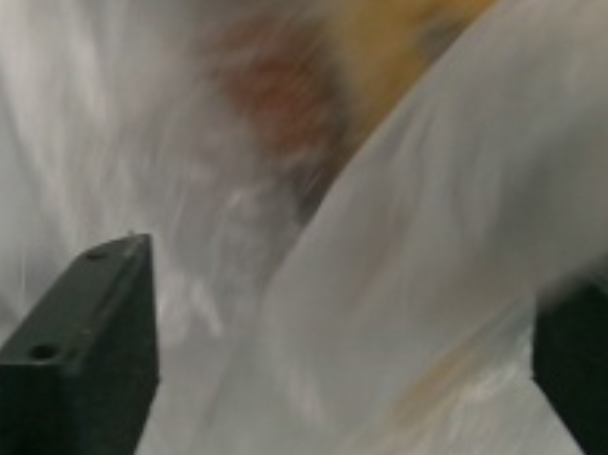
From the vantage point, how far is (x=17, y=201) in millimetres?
222

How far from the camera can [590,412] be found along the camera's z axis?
0.08 metres

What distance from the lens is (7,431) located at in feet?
0.21

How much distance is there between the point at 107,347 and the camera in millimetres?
74

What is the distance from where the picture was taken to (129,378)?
85mm

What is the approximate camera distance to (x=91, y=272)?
0.285ft
